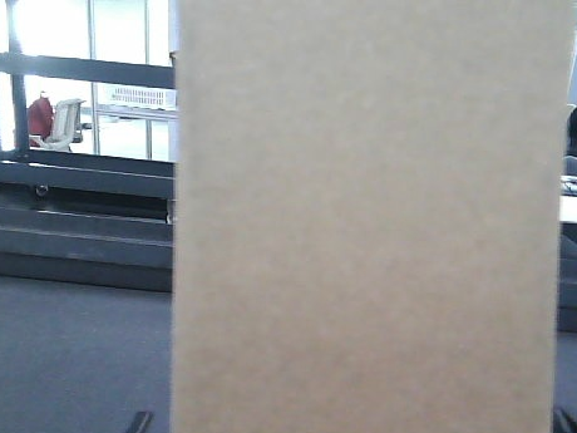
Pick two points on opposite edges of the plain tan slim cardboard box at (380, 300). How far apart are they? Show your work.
True span ≈ 5.4 cm
Opposite edges: (174, 297), (556, 304)
Span in pixels = √((556 - 174)² + (304 - 297)²) = 382 px
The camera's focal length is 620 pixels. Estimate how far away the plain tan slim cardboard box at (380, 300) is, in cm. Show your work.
Distance = focal length × true span / span in pixels = 620 × 5.4 / 382 = 8.8 cm
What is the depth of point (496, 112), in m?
0.09
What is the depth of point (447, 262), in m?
0.09
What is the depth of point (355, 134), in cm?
8.5
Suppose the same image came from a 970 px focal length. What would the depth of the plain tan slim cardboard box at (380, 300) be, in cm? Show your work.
Distance = focal length × true span / span in pixels = 970 × 5.4 / 382 = 13.7 cm
